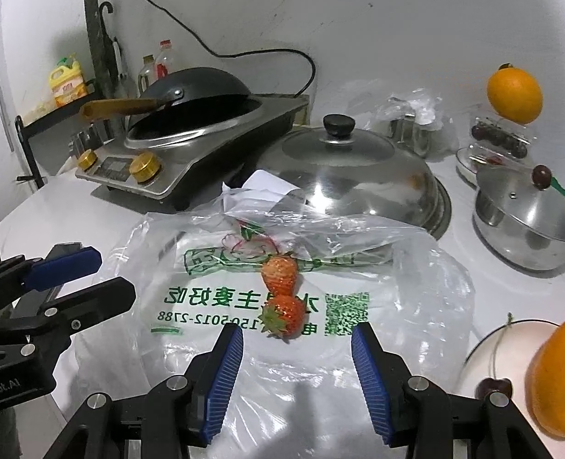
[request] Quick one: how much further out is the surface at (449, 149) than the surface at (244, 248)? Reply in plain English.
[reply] The surface at (449, 149) sits 21.5 centimeters further back.
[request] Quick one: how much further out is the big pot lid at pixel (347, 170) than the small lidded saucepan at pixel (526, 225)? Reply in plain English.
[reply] The big pot lid at pixel (347, 170) sits 10.5 centimeters further back.
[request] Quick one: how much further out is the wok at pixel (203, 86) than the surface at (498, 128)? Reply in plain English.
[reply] The wok at pixel (203, 86) sits 16.6 centimeters further back.
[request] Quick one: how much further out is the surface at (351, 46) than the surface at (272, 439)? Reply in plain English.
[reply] The surface at (351, 46) sits 34.6 centimeters further back.
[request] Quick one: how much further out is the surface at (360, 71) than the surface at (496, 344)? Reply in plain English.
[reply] The surface at (360, 71) sits 36.7 centimeters further back.
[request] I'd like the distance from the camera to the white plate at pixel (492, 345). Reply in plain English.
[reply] About 15.4 centimeters.
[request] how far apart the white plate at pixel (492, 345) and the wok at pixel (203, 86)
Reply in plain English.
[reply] About 59.5 centimeters, straight-line.
